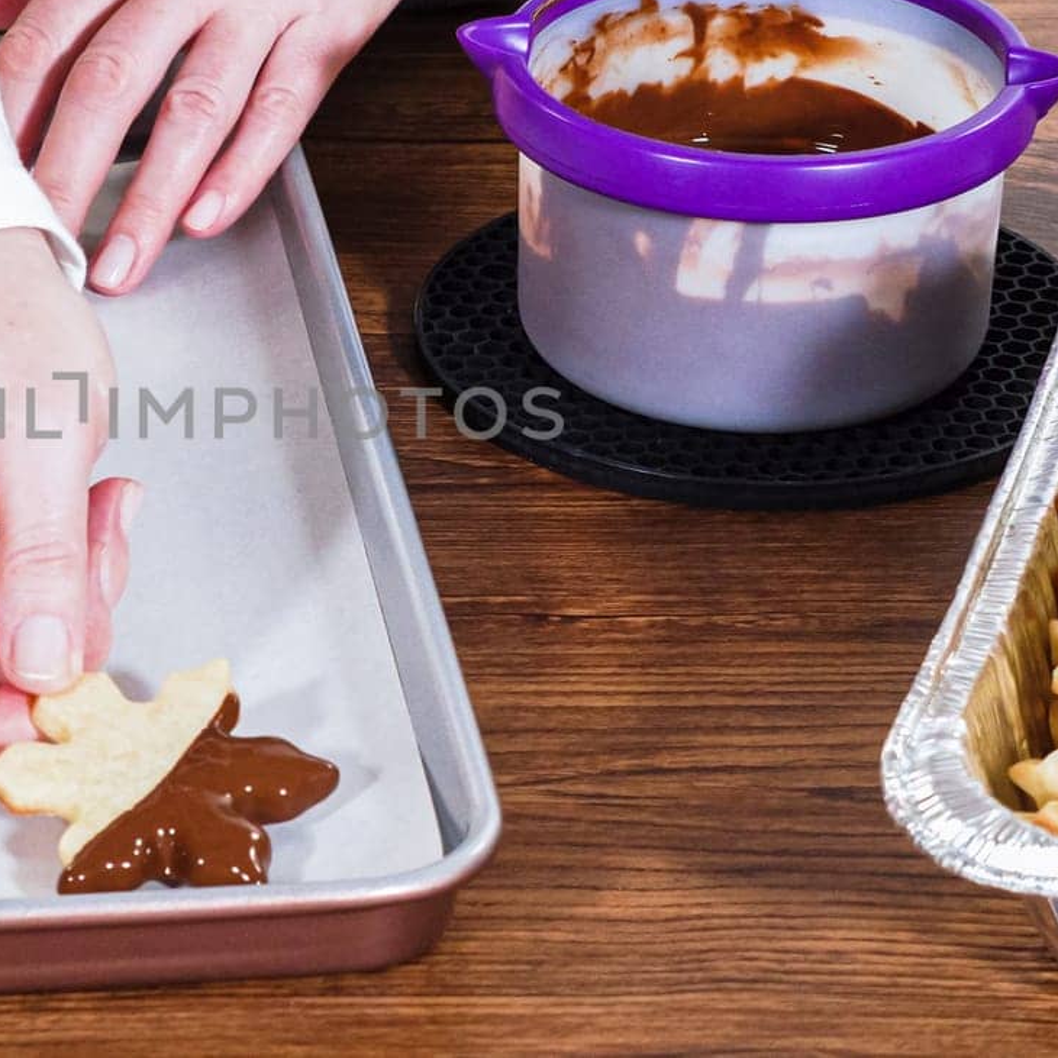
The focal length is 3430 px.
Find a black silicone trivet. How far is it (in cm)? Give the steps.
Pixel: (742, 463)
Edges: (428, 370), (1021, 416)
Apparent size = √((1021 - 428)² + (416 - 370)²) = 595 px
True size ≈ 18.0 cm
Depth = focal length × true size / apparent size = 3430 × 18.0 / 595 = 103.8 cm
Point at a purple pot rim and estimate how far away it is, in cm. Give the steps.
Pixel: (765, 173)
Edges: (492, 89), (1044, 112)
Apparent size = √((1044 - 492)² + (112 - 89)²) = 552 px
True size ≈ 15.8 cm
Depth = focal length × true size / apparent size = 3430 × 15.8 / 552 = 98.2 cm
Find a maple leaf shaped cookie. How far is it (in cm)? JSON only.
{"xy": [154, 784], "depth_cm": 88.1}
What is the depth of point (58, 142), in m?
1.104
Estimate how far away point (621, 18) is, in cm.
107.7
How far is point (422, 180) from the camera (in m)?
1.187
